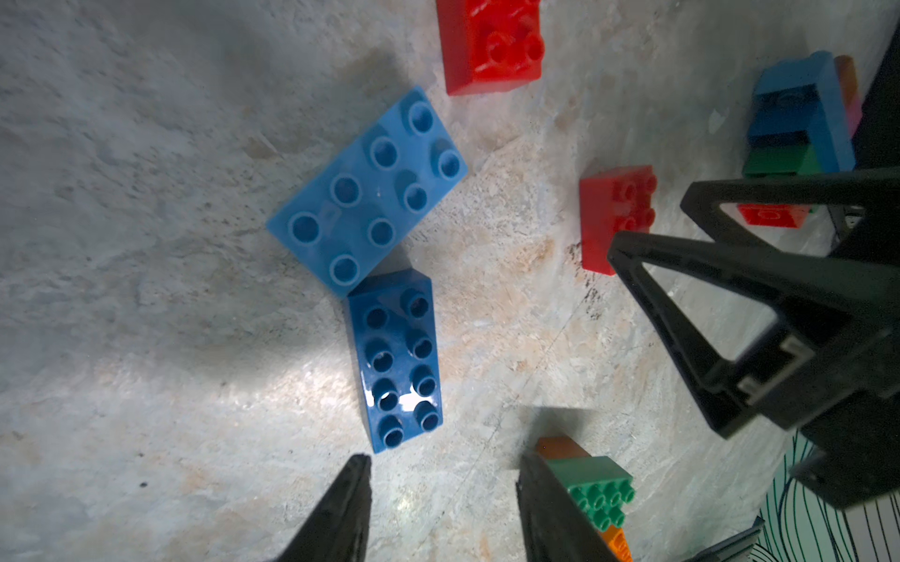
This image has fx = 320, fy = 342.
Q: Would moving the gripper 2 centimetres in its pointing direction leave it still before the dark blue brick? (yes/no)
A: Yes.
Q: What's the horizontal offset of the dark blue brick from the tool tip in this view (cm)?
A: 1.8 centimetres left.
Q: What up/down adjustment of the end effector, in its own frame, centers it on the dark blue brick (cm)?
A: That's 1.0 centimetres up, gripper frame.
